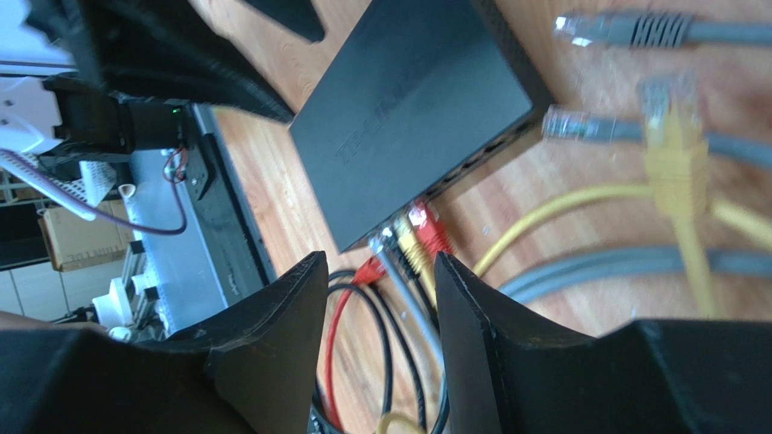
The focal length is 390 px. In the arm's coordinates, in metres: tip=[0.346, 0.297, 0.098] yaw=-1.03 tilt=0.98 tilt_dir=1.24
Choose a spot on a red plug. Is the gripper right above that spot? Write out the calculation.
Red plug: pixel (427, 222)
Spot straight below the gripper: (487, 226)
Offset right in the image ~ -0.026 m
Offset up in the image ~ 0.001 m
Image right, in the arm's axes = (cos(yaw), sin(yaw)) = (cos(-1.03), sin(-1.03)) = (0.515, -0.857)
Image up, in the arm's axes = (-sin(yaw), cos(yaw)) = (0.857, 0.515)
Move = offset right * image right + offset up * image up = -0.026 * (0.515, -0.857) + 0.001 * (0.857, 0.515) = (-0.013, 0.023) m
Target = tip + move = (0.346, 0.297) + (-0.013, 0.023) = (0.333, 0.320) m
Distance to move = sqrt((-0.013)**2 + 0.023**2) = 0.026 m
Lined up (within 0.02 m)? 0.026 >= 0.02, so no
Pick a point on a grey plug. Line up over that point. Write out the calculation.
Grey plug: pixel (377, 243)
Spot straight below the gripper: (487, 226)
Offset right in the image ~ -0.067 m
Offset up in the image ~ -0.018 m
Image right, in the arm's axes = (cos(yaw), sin(yaw)) = (cos(-1.03), sin(-1.03)) = (0.515, -0.857)
Image up, in the arm's axes = (-sin(yaw), cos(yaw)) = (0.857, 0.515)
Move = offset right * image right + offset up * image up = -0.067 * (0.515, -0.857) + (-0.018) * (0.857, 0.515) = (-0.050, 0.048) m
Target = tip + move = (0.346, 0.297) + (-0.050, 0.048) = (0.296, 0.345) m
Distance to move = sqrt((-0.050)**2 + 0.048**2) = 0.069 m
Lined up before the move (within 0.02 m)? 0.069 >= 0.02, so no
